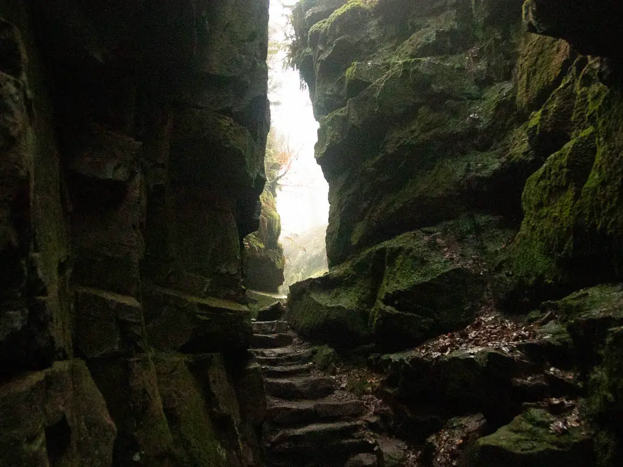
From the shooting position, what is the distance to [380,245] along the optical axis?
37.9 feet

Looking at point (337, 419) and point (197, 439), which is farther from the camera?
point (337, 419)

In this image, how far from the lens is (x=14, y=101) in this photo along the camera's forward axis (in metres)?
3.18

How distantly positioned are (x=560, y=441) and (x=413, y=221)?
7217 mm

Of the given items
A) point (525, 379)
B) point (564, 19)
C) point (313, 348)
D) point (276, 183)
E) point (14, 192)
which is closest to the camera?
point (14, 192)

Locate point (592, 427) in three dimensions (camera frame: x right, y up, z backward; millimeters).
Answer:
(3728, -2573, -5199)

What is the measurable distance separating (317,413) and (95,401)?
5304 mm

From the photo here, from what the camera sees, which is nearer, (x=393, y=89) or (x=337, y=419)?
(x=337, y=419)

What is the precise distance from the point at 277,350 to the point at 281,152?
56.9 ft

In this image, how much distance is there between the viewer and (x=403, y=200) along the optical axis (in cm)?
1198

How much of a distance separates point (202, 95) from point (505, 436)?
27.4ft

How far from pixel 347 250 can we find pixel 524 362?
7963 mm

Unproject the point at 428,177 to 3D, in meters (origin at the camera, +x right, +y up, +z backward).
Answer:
(3.52, 1.67, -11.77)

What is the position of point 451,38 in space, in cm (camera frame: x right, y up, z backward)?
(475, 664, -1333)

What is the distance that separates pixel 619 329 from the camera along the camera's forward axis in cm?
506

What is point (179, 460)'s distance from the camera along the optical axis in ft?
16.9

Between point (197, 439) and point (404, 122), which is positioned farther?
point (404, 122)

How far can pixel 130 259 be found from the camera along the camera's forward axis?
583 centimetres

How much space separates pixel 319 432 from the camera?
26.2ft

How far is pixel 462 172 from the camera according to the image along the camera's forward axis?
11094 mm

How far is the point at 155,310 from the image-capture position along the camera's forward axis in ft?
22.3

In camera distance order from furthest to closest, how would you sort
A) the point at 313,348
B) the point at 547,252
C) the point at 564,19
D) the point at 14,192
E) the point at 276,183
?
the point at 276,183
the point at 313,348
the point at 547,252
the point at 564,19
the point at 14,192

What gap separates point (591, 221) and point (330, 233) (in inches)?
376
